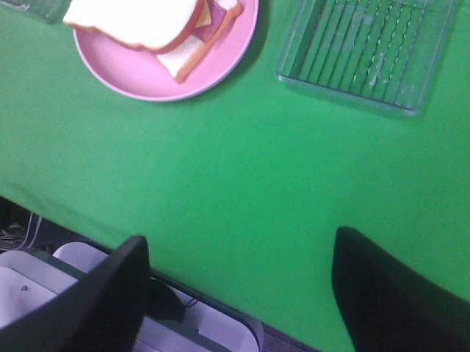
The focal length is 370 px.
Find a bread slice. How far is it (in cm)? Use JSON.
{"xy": [157, 26], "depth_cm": 37.1}
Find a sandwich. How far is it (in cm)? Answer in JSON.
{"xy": [178, 29], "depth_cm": 36.6}
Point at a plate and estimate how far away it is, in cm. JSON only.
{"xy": [133, 72], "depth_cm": 41.4}
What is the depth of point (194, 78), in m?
0.401
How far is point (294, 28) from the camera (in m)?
0.394
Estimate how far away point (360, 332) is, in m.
0.100
